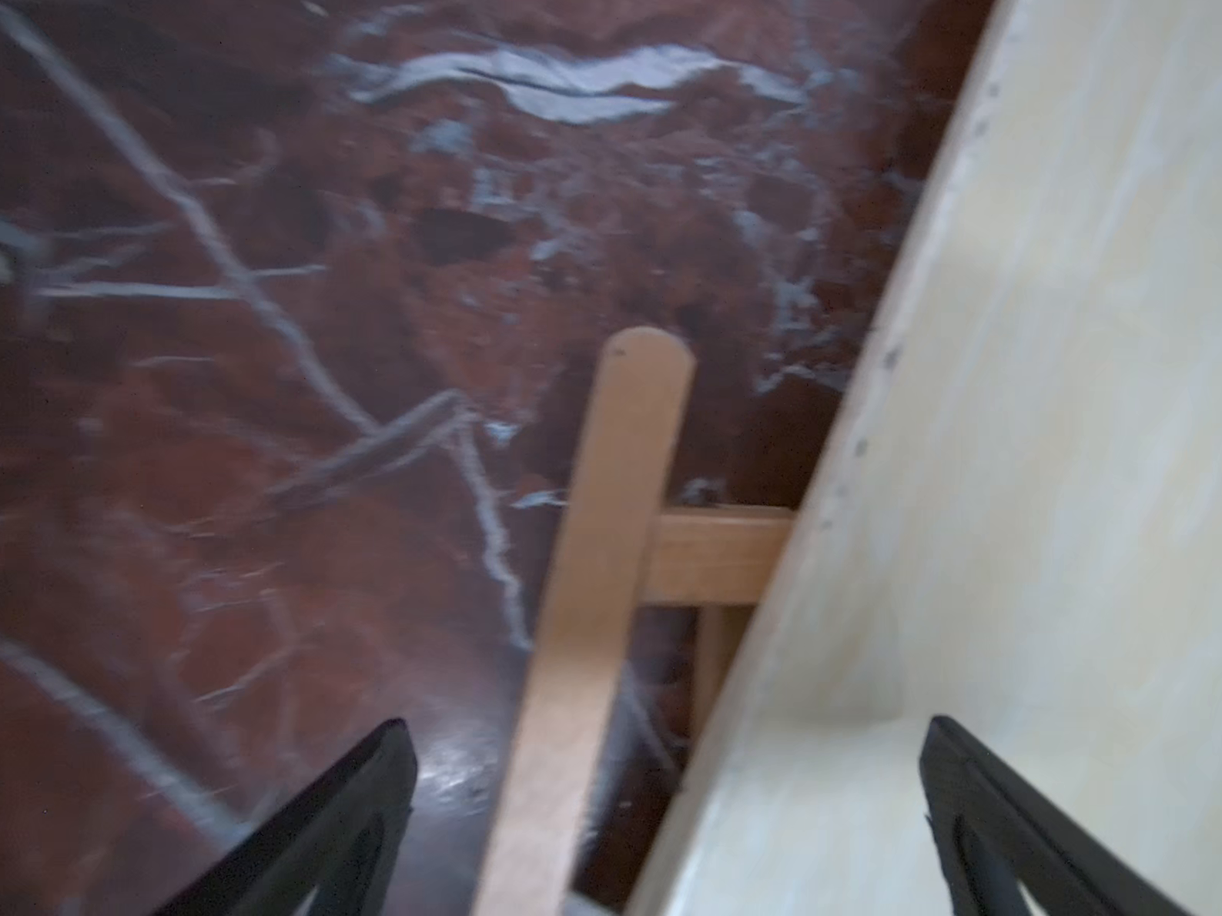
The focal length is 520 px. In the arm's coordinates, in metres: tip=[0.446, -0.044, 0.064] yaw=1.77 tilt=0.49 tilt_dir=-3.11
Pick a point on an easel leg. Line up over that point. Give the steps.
Easel leg: pixel (595, 591)
Where the gripper would land: (651, 646)
Error right in the picture ~ -0.015 m
Error up in the picture ~ 0.023 m
Picture right, in the arm's axes = (cos(yaw), sin(yaw)) = (cos(1.77), sin(1.77)) = (-0.198, 0.980)
Picture up, in the arm's axes = (-sin(yaw), cos(yaw)) = (-0.980, -0.198)
Move = error right * picture right + error up * picture up = -0.015 * (-0.198, 0.980) + 0.023 * (-0.980, -0.198) = (-0.020, -0.019) m
Target = tip + move = (0.446, -0.044) + (-0.020, -0.019) = (0.426, -0.063) m
Distance to move = sqrt((-0.020)**2 + (-0.019)**2) = 0.028 m
Already lined up (within 0.02 m)? 0.028 >= 0.02, so no
